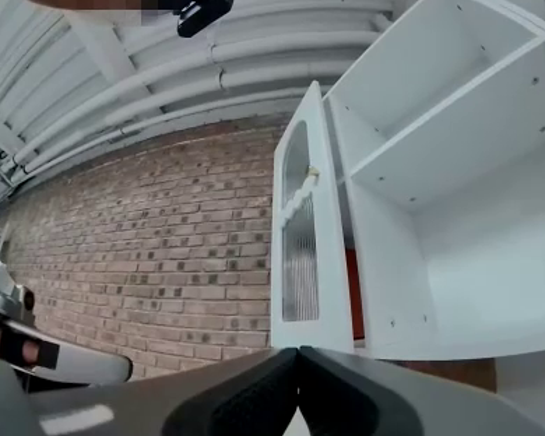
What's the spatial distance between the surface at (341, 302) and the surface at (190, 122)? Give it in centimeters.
Straight line: 152.4 centimeters.
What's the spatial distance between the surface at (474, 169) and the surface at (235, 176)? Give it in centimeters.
Straight line: 98.6 centimeters.
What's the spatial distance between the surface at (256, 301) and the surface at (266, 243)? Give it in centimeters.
Straight line: 23.9 centimeters.
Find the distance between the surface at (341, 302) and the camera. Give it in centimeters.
Looks like 27.1 centimeters.
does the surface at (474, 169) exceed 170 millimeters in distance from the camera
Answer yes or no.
Yes.
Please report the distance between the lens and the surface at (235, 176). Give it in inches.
43.0 inches.
